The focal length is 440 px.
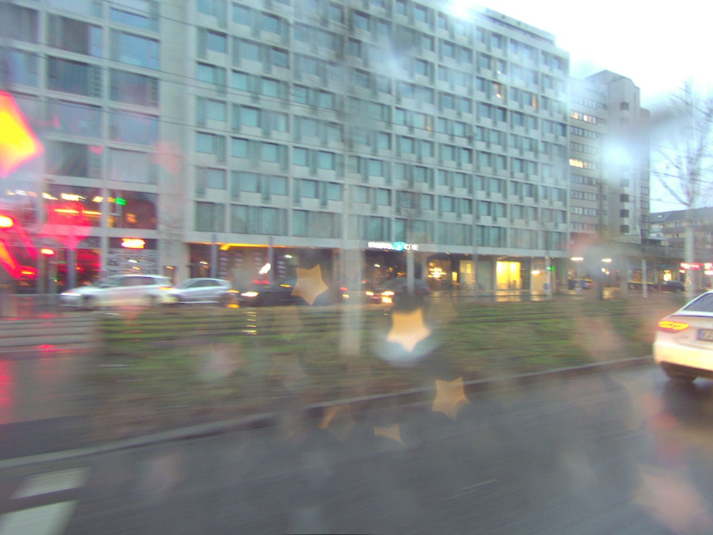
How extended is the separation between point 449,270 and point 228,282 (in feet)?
112

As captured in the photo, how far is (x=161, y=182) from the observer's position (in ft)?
118

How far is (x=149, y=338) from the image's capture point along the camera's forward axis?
7.86 meters

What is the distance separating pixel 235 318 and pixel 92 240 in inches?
1095

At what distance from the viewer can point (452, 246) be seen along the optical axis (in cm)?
5018

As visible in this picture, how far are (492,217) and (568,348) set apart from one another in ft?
158

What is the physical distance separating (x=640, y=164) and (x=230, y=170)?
104ft

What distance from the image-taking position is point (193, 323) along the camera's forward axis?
10874mm

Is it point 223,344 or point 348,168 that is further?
point 223,344

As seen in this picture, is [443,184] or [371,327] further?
[443,184]

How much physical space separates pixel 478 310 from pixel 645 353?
10253 millimetres

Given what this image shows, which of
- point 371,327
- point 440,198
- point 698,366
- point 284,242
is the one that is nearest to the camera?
point 698,366

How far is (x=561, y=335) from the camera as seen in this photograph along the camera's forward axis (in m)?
9.83

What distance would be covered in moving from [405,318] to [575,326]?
14.5ft

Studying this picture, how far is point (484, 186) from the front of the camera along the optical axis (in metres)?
53.2

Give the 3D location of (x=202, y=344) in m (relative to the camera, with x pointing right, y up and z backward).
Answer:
(-2.75, -1.32, -7.67)

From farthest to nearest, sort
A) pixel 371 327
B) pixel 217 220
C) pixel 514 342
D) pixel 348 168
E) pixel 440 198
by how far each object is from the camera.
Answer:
1. pixel 440 198
2. pixel 217 220
3. pixel 371 327
4. pixel 514 342
5. pixel 348 168

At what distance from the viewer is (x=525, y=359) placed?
273 inches

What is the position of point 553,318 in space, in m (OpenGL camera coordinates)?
(5.79, -1.46, -13.31)

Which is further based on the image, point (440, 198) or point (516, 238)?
point (516, 238)

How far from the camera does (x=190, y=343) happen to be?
7.70 metres

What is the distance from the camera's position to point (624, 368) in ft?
18.7

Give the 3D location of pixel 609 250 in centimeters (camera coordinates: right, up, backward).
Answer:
(3560, 223, -6414)
